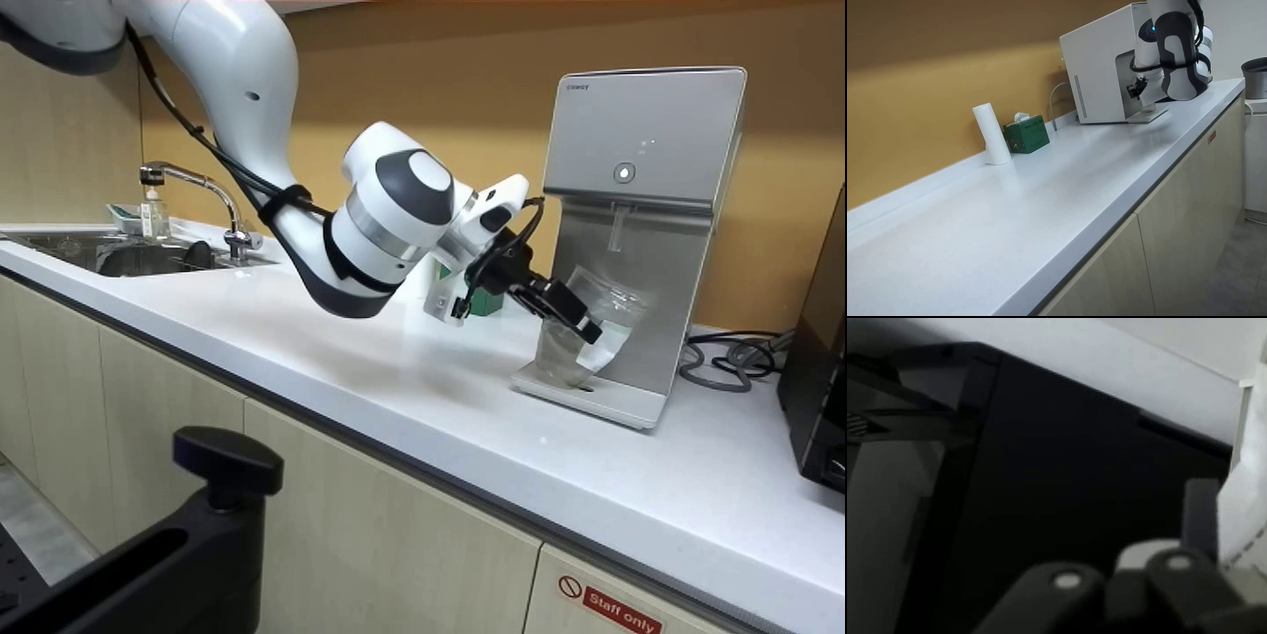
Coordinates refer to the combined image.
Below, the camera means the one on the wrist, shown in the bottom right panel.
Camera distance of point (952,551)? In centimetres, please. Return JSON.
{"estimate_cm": 37.5}

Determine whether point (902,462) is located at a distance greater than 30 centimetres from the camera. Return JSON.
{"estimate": true}

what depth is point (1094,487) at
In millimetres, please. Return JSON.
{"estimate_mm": 422}

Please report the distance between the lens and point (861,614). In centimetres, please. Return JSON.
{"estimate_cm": 38.2}

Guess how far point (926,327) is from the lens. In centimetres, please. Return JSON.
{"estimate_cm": 38.8}

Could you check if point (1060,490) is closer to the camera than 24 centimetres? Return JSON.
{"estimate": false}

